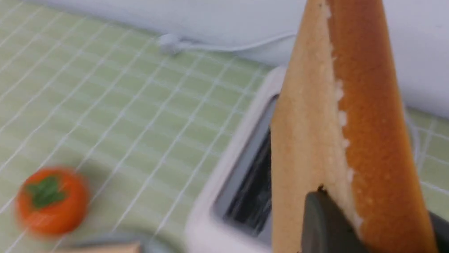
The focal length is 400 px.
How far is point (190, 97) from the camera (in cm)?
60.0
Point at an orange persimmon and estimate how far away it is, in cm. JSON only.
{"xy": [51, 203], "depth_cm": 45.9}
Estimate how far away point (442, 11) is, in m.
0.428
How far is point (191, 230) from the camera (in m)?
0.307
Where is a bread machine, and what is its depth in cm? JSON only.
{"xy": [229, 222], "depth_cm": 30.4}
